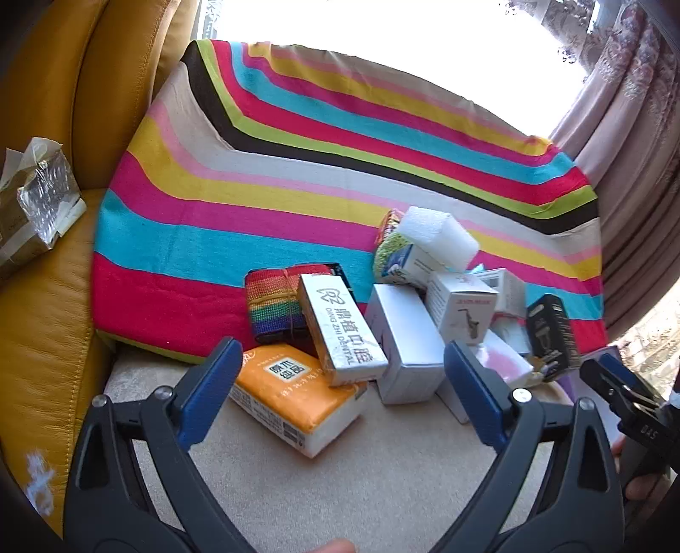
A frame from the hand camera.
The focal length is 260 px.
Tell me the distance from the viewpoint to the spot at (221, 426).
11.3 cm

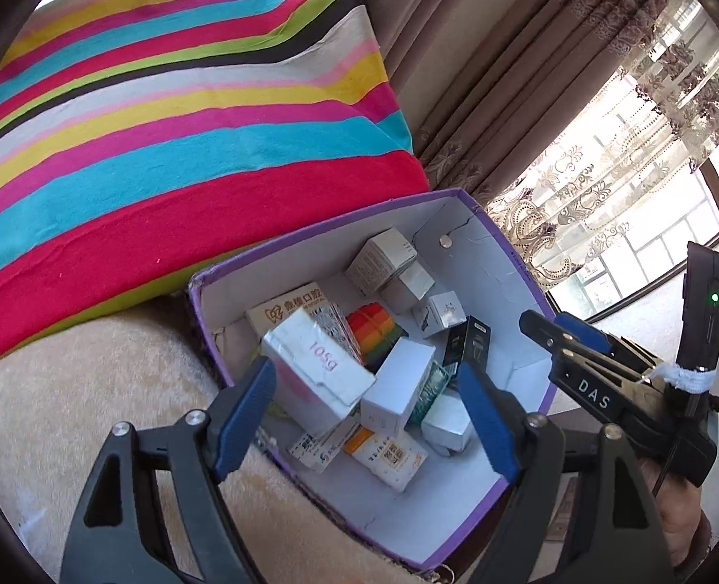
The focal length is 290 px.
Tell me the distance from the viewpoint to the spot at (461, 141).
76.8 cm

